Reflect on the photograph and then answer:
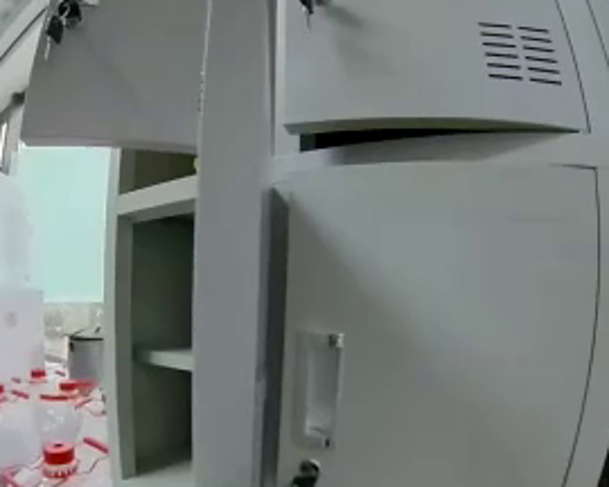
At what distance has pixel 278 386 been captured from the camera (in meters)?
0.298

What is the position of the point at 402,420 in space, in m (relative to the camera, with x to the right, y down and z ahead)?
(0.087, 0.145, 0.260)

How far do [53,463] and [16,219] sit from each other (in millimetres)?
1170

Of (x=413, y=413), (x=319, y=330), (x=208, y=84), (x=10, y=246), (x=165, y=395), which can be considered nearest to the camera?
(x=208, y=84)

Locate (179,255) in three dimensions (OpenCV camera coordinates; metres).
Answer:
(-0.217, 0.016, 0.574)

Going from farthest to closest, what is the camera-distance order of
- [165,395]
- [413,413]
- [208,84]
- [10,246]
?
1. [10,246]
2. [165,395]
3. [413,413]
4. [208,84]

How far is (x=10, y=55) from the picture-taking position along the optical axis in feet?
6.557

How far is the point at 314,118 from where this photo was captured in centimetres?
30.2

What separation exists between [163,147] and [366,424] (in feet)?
1.081

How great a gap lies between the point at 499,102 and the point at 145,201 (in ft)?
1.374

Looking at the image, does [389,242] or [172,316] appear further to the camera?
[172,316]

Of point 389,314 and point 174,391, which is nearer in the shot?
point 389,314

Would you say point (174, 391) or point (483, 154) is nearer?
point (483, 154)

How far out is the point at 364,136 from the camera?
1.086 feet

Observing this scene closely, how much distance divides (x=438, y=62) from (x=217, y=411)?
317 millimetres

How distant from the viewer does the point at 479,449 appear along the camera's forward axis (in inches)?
9.26

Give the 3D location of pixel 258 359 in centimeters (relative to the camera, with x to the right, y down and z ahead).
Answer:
(-1.5, 3.8, 10.6)

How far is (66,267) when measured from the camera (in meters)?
1.822

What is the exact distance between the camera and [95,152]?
182.1 cm

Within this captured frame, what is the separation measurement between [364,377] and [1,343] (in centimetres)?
147.7

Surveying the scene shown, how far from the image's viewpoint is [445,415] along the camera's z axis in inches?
9.85

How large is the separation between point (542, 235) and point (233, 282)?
258 mm

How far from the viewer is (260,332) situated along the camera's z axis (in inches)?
4.29
